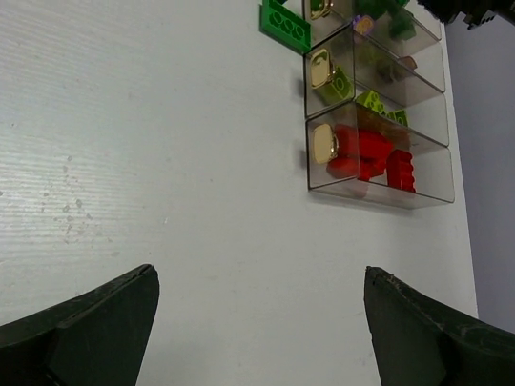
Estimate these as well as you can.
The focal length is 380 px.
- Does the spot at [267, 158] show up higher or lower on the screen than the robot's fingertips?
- The spot at [267, 158] is higher in the image.
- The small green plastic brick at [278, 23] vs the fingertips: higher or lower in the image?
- The small green plastic brick at [278, 23] is higher in the image.
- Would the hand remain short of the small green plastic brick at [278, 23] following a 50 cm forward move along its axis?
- nope
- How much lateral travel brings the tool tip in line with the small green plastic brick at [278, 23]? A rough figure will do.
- 1 cm to the right, more or less.
